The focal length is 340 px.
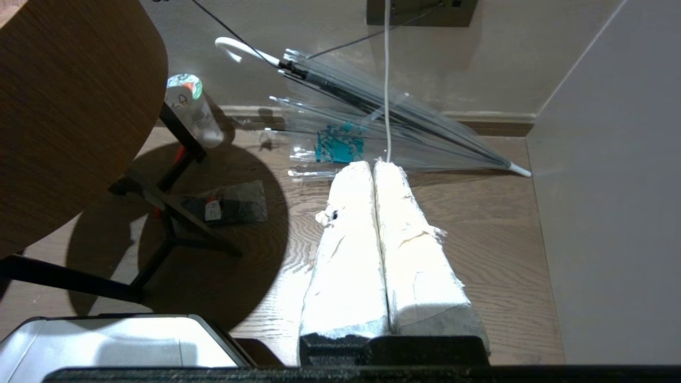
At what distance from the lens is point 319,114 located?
26.49 inches

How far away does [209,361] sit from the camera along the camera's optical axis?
1.451 ft

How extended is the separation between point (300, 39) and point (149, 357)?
0.563 m

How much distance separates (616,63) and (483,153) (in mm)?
285

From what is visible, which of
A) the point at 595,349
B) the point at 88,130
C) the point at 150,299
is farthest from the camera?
the point at 150,299

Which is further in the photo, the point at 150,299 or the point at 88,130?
the point at 150,299

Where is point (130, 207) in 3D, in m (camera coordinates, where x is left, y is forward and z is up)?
(0.504, 0.819, -0.036)

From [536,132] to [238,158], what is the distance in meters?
0.725

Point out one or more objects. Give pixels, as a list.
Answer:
- clear umbrella [372, 117]

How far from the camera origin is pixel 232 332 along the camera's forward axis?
69.5cm

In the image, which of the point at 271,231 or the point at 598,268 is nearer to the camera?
the point at 598,268

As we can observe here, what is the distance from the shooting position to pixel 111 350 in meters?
0.448

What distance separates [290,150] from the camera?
0.870m

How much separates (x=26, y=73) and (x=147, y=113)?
122 millimetres

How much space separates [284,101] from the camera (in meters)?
0.695

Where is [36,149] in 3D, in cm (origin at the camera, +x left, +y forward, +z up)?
(24.3, 27.2, 3.4)

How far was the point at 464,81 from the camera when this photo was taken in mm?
722

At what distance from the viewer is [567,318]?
0.652 metres
